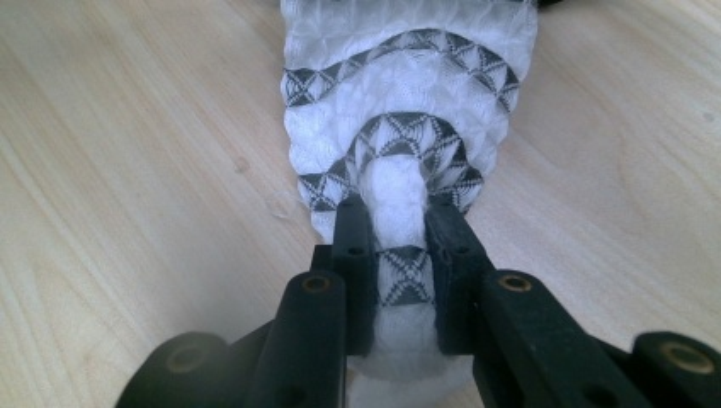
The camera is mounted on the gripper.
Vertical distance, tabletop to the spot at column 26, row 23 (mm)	0
